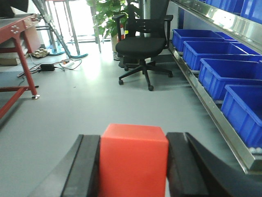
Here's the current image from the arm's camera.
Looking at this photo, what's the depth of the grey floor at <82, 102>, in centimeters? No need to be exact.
202 cm, roughly.
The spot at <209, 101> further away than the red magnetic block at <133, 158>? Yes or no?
yes
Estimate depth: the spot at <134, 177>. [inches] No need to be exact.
It's about 4 in away.
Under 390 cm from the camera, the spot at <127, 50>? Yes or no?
yes
